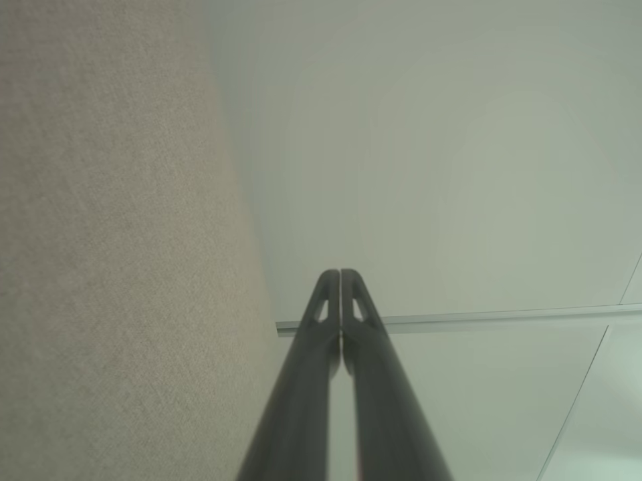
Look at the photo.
Answer this for the image: point (590, 403) closer to the camera than point (144, 402)? True or false? Answer: false
If I drew a straight line from point (144, 415) to point (590, 403), how long would it be? Tell me briefly. Answer: It comes to 140.9 cm.
is point (390, 143) closer than 35 cm to the camera
True or false? Answer: false
How far off is point (101, 38) from whoever took this picture? Tell me briefly. Answer: Depth: 19.4 cm.
Based on this photo, what's the distance between point (390, 143) and point (101, 38)? Tell me briefly. Answer: Straight line: 56.8 cm.
If I'm looking through this camera, how far away is point (144, 415)? Tell me briefly. Answer: Roughly 20.1 cm.
How far does point (91, 262) sit from point (144, 402)? Tell me briefly. Answer: Somewhere around 9.3 cm.
